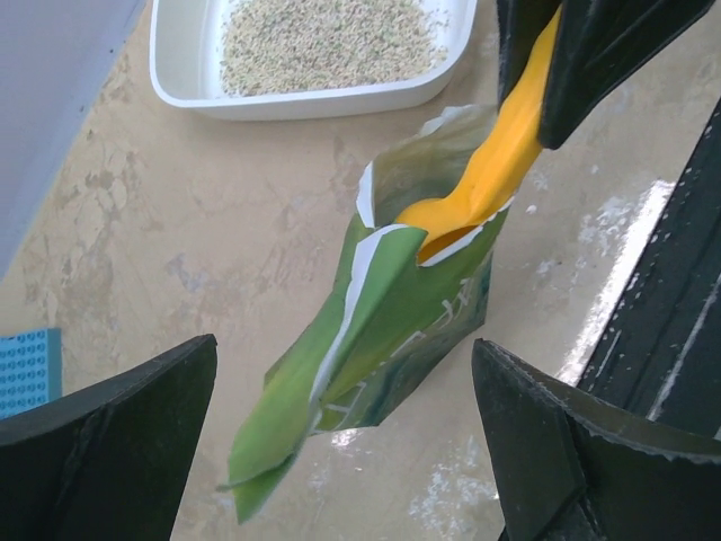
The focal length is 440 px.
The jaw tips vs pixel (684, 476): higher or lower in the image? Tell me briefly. In the image, the jaw tips appear higher than pixel (684, 476).
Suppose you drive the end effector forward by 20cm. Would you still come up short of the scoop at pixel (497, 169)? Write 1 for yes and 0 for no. 0
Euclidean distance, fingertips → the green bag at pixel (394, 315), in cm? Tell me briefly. 6cm in a straight line.
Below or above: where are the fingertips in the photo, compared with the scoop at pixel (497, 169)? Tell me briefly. In the photo, the fingertips are below the scoop at pixel (497, 169).
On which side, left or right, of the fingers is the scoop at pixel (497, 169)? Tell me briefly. I'm going with right.
